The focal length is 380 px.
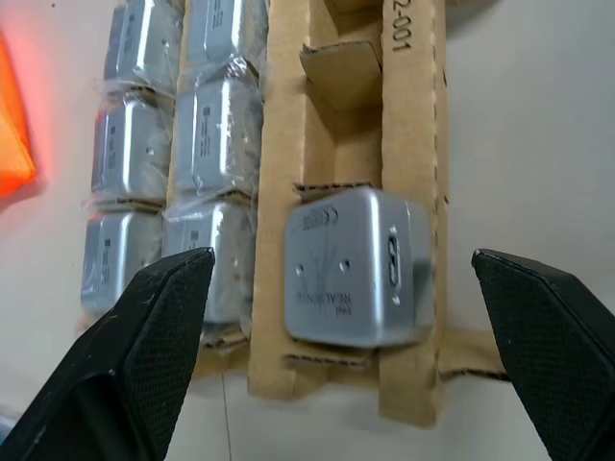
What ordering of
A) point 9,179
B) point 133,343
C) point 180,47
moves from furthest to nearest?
point 9,179
point 180,47
point 133,343

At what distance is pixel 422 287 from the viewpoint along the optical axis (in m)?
0.103

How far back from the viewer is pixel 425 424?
10.3 centimetres

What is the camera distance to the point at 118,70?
154 mm

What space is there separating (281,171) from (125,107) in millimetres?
75

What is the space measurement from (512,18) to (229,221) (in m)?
0.133

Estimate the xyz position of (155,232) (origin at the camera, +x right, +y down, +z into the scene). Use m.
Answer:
(-0.060, 0.000, 0.148)

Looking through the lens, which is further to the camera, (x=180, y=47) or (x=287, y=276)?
(x=180, y=47)

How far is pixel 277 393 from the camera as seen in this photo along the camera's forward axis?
12.1 cm

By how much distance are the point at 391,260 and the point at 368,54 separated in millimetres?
69

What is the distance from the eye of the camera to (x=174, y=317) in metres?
0.073

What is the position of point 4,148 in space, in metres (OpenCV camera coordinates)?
(-0.182, -0.050, 0.224)

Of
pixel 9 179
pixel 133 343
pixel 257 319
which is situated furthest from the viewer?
pixel 9 179

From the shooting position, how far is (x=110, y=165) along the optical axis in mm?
150

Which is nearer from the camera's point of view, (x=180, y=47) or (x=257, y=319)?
(x=257, y=319)

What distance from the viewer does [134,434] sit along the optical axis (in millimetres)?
59

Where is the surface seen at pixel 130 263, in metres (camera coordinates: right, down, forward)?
(-0.067, 0.012, 0.143)

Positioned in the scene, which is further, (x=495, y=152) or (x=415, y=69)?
(x=495, y=152)

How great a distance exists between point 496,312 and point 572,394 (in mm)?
30

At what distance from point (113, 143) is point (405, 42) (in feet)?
0.380

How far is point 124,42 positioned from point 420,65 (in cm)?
12.1

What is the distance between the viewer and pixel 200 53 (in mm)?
138

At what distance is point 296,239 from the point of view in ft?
0.378
